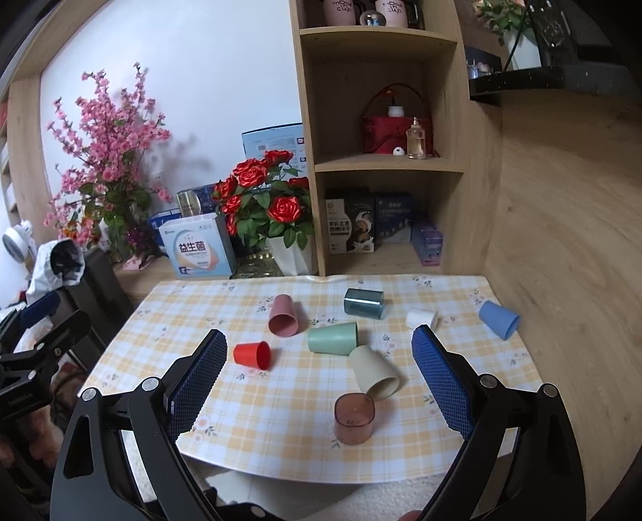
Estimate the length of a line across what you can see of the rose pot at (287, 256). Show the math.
Actual size ≈ 12.3 cm
Opposite edges: (273, 256), (312, 256)
Apparent size = 312 − 273 = 39 px
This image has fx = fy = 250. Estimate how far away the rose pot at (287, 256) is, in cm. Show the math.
Distance from the camera = focal length × actual size ÷ apparent size = 250 × 12.3 ÷ 39 = 78.8 cm
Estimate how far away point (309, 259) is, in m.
0.777
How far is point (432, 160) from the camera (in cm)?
61.1
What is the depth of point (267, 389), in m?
0.462
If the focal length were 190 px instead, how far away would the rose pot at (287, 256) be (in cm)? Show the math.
Distance from the camera = focal length × actual size ÷ apparent size = 190 × 12.3 ÷ 39 = 59.9 cm
